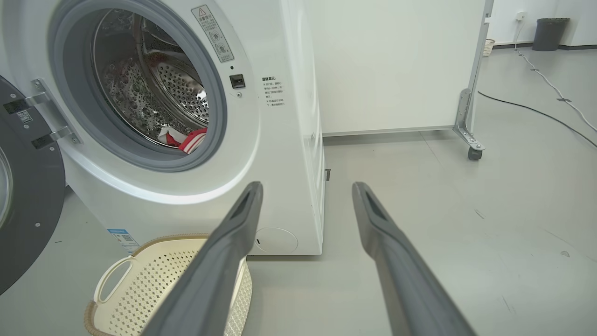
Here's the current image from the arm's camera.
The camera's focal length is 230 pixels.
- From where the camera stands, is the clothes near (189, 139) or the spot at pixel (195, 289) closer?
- The spot at pixel (195, 289).
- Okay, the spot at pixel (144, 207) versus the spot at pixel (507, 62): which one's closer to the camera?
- The spot at pixel (144, 207).
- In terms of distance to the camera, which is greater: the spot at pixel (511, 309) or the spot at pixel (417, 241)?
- The spot at pixel (417, 241).
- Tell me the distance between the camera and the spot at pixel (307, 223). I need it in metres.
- 0.532 m.
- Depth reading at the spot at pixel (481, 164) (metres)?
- 0.862 m.
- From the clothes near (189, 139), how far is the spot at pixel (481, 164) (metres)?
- 1.011 m.
